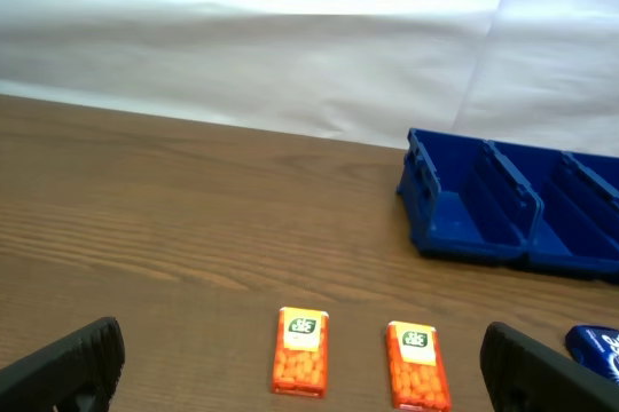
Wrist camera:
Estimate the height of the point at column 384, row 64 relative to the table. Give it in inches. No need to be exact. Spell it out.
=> five inches
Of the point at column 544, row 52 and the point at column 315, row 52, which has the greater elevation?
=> the point at column 544, row 52
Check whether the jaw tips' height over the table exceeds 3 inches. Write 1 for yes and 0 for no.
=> 1
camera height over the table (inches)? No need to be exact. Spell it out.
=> ten inches
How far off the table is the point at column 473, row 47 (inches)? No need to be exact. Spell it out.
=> seven inches
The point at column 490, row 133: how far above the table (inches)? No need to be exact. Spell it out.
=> two inches
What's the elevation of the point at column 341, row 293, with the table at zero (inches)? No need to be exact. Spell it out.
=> zero inches
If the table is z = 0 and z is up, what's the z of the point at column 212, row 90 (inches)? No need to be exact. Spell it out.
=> two inches
